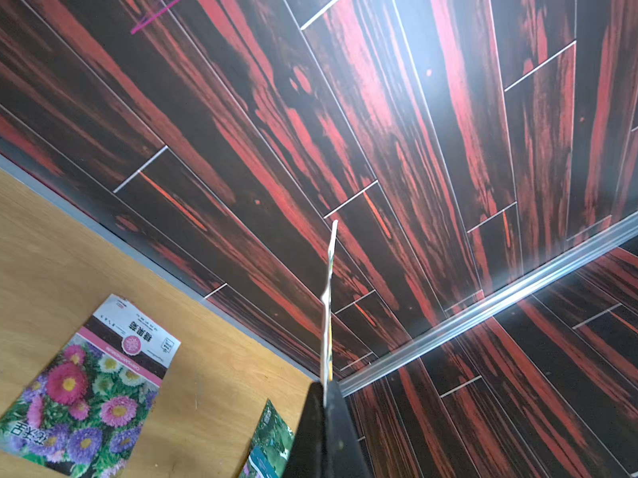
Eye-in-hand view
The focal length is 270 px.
[request] Determine whether the point at column 564, row 433 or the point at column 568, row 64 is closer to the camera. Return JSON.
[reply] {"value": "point at column 568, row 64"}
[request] Estimate how far from the lens the point at column 585, row 128 is. Give it in mm. Return JSON.
[reply] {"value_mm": 477}
[request] Can you tell me which is farther away, the point at column 45, row 97 or the point at column 35, row 375? Return JSON.
[reply] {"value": "point at column 45, row 97"}
[request] How far away from the viewer does the point at column 193, row 216 sit? Give it in mm. Return JSON.
[reply] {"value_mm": 426}
[request] Could you estimate how far the point at column 538, row 372 is from the camera? Give it in mm. Return JSON.
[reply] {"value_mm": 581}
[request] how far between the point at column 564, row 433 and the point at column 193, row 216
Give it in mm. Return JSON.
[reply] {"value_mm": 771}
